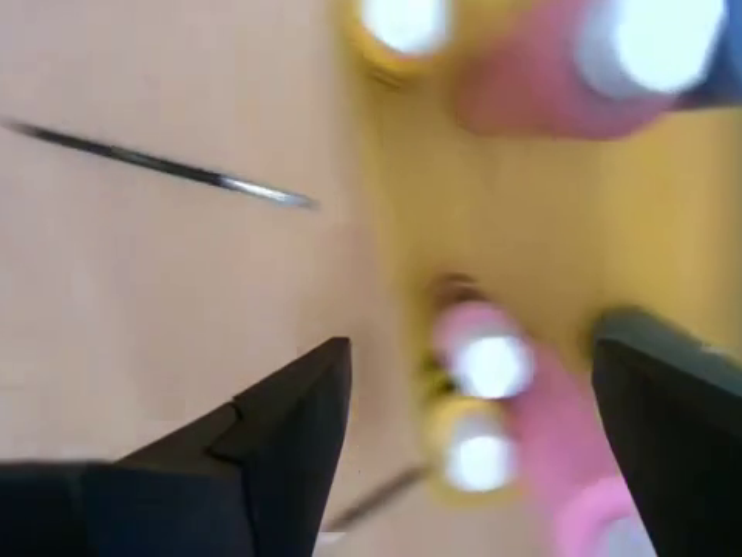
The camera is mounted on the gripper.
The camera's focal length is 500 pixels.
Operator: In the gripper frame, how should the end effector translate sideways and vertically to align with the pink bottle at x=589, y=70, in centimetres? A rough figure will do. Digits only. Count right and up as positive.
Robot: [+3, +6]
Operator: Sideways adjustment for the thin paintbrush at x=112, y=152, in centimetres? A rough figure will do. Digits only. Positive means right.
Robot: -17
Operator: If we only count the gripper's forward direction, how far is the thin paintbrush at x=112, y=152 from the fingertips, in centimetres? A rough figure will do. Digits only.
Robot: 16
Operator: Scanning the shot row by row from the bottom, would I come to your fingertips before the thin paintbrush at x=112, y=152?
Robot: yes
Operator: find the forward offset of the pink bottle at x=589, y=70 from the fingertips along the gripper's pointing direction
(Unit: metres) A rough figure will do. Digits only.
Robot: 0.04
